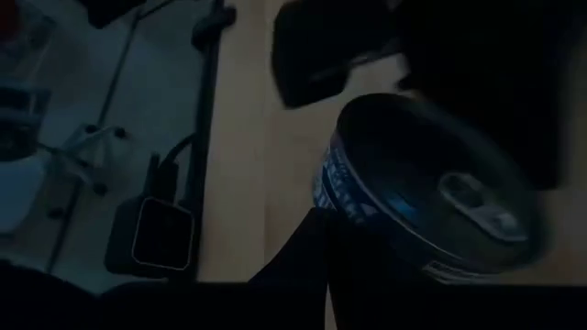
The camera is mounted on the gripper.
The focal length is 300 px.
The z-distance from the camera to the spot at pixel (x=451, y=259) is 88 millimeters.
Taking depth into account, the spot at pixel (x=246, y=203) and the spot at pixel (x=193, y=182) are 57 millimeters apart.
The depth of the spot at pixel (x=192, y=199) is 235 millimeters.
